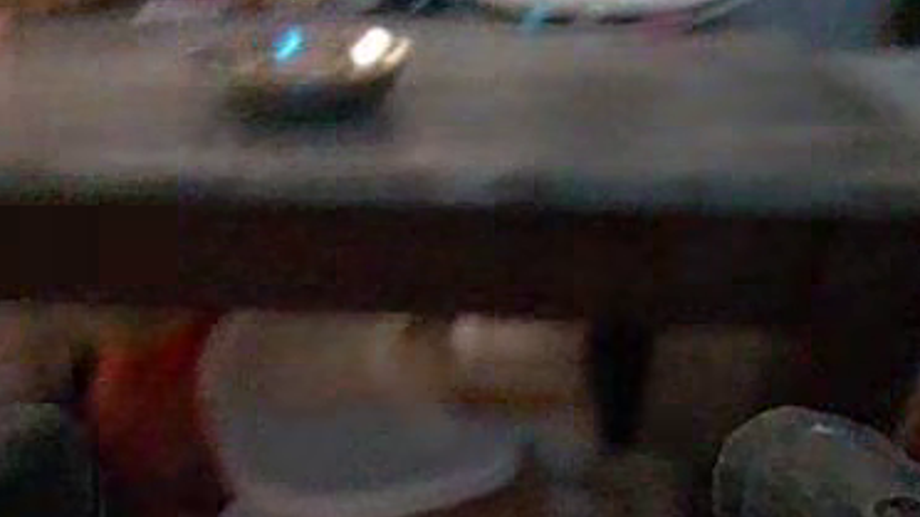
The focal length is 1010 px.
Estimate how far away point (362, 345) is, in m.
1.163
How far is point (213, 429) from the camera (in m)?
1.010
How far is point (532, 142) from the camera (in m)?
0.515
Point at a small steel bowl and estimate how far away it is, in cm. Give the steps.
Pixel: (300, 70)
Edge pixels: (219, 75), (402, 69)
Apparent size = √((402 - 219)² + (75 - 69)²) = 183 px
True size ≈ 10.4 cm
Depth = focal length · true size / apparent size = 1010 · 10.4 / 183 = 57.4 cm
